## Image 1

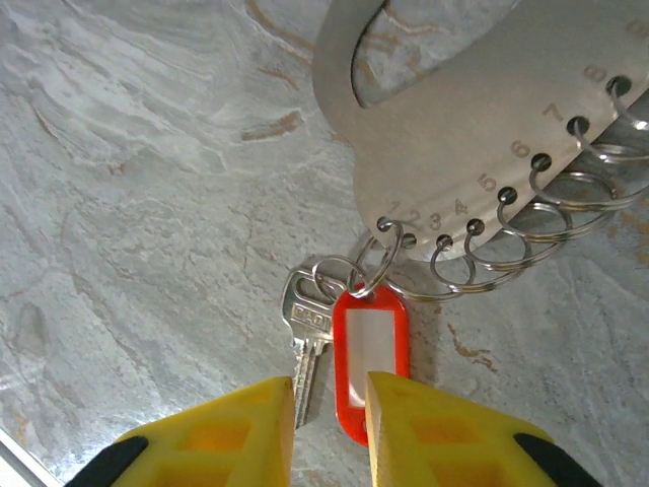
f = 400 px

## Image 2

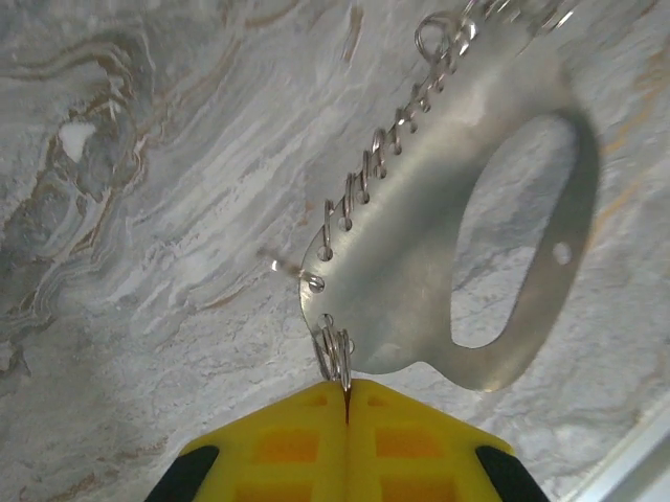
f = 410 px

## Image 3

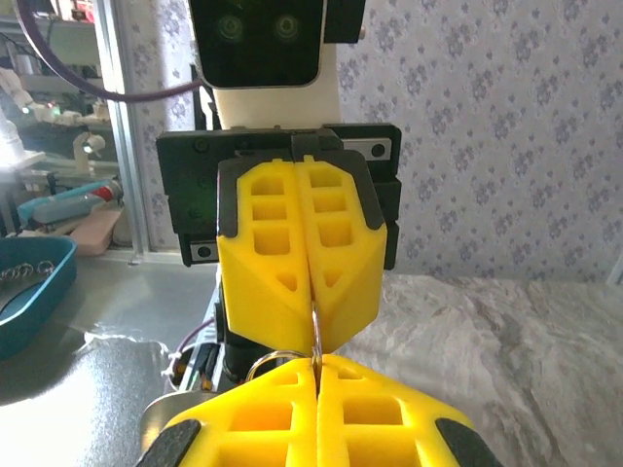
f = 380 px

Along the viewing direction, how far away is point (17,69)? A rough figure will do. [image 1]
8 in.
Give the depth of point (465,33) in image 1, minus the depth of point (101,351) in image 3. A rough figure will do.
-17 in.
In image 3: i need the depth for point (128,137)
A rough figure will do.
26 in.
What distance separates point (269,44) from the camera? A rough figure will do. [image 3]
5 in.
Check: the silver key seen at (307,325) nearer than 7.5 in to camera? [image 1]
Yes.
